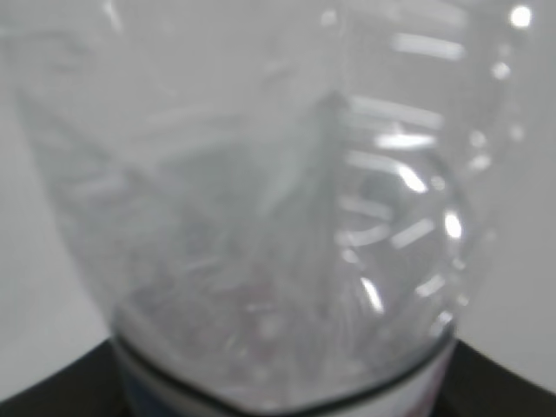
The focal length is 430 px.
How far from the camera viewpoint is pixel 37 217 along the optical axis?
278 mm

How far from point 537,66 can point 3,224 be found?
0.41 m

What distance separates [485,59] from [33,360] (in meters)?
0.41

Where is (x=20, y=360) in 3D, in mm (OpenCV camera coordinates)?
(-162, 105, 268)

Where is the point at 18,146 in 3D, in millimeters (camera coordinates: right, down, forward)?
(-160, -28, 263)

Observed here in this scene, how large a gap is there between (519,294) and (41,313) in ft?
1.12

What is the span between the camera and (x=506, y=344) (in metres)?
0.32

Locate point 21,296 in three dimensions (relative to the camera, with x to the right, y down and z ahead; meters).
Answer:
(-0.161, 0.065, 0.267)

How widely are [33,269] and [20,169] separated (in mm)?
64

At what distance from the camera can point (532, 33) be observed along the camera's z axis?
35.6 cm

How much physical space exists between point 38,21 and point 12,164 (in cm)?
9.2

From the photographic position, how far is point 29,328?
0.903 feet

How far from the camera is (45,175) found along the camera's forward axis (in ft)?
0.91

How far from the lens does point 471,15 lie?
0.37 metres

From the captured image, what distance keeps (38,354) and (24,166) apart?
124 millimetres

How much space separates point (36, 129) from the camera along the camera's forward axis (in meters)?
0.27

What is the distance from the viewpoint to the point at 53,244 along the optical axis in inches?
11.47

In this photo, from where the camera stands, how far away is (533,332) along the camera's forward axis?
0.32 metres
